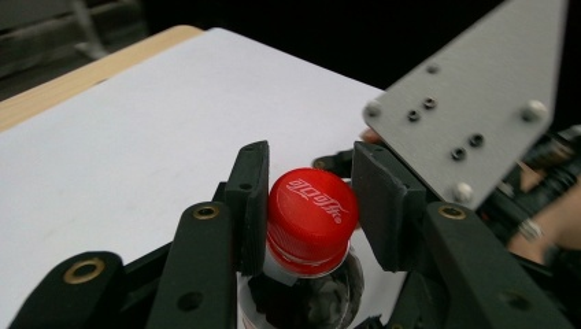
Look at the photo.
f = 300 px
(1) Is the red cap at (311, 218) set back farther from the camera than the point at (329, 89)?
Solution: no
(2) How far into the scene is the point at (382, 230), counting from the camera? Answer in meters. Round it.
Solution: approx. 0.09 m
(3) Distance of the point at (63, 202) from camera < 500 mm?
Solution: yes
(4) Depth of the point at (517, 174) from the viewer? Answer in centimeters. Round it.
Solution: approx. 13 cm
